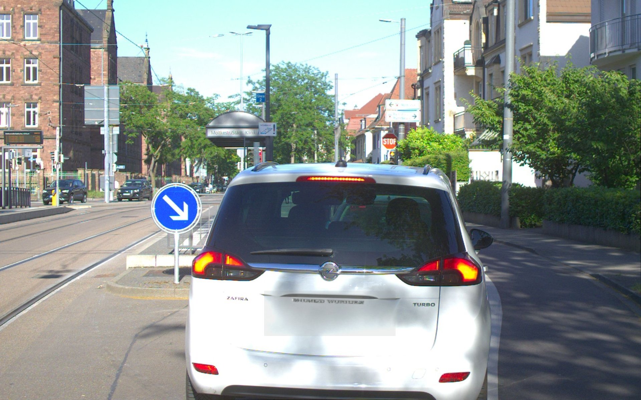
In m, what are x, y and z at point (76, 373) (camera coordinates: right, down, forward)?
(-1.89, 1.38, 8.94)

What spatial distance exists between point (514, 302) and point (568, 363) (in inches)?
187

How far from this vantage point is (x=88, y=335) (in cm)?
1134

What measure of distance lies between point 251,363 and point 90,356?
160 inches

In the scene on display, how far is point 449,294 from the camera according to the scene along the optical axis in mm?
6237

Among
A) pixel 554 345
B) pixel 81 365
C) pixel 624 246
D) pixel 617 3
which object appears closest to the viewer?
pixel 81 365

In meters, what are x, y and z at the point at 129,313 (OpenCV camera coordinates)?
(-2.14, 1.33, 12.97)

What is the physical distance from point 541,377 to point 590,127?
71.1 ft

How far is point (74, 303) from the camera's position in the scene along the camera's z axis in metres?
14.1

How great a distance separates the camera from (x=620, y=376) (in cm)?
944

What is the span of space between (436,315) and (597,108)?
2485 cm

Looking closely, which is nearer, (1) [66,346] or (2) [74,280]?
(1) [66,346]

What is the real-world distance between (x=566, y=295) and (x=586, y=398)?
753 centimetres

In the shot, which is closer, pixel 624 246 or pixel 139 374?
pixel 139 374

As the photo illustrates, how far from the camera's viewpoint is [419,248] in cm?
619

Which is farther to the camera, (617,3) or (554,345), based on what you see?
(617,3)

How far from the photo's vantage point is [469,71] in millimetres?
66011

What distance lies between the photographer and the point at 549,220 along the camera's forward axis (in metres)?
34.1

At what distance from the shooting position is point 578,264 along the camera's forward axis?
21.7m

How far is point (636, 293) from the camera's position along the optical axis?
52.5 feet

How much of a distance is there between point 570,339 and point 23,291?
7.71m

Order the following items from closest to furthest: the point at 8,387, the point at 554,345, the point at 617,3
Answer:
1. the point at 8,387
2. the point at 554,345
3. the point at 617,3

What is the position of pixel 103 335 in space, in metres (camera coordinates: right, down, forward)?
(-2.10, 1.36, 11.18)
